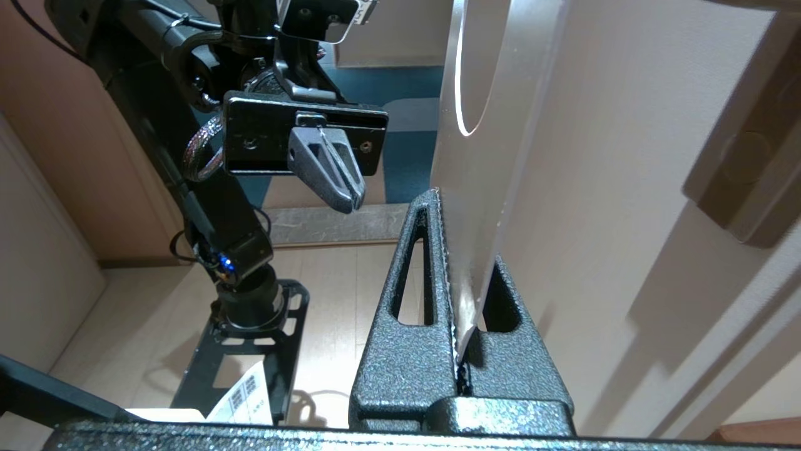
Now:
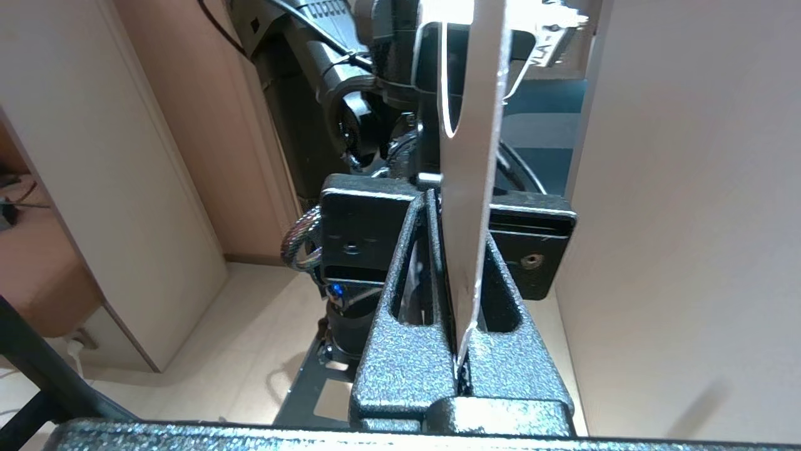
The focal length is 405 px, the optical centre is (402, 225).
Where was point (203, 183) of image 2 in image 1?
[64, 185]
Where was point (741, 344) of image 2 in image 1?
[557, 270]
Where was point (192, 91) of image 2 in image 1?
[38, 83]
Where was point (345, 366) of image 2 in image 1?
[241, 340]
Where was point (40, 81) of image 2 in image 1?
out of view
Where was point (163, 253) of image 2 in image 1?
[21, 265]
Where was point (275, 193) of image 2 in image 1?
[152, 190]
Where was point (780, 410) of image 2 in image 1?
[579, 311]
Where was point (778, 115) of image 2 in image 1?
[561, 95]
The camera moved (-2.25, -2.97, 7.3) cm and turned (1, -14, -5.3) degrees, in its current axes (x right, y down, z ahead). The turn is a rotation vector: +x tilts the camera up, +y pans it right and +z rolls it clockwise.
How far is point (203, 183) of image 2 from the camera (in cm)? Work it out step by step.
Match in image 1: (64, 185)
Lens distortion: small
Without the rotation = (64, 185) rotated by (-1, 14, 5.3) degrees = (210, 175)
Parallax in y = 175 - 183 = -8 px, too small to triangulate
Estimated depth ≈ 104.3 cm
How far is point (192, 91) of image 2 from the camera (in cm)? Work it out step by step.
Match in image 1: (38, 83)
Lens distortion: small
Without the rotation = (38, 83) rotated by (-1, 14, 5.3) degrees = (200, 89)
Parallax in x = 200 - 192 = 8 px, too small to triangulate
Estimated depth ≈ 90.6 cm
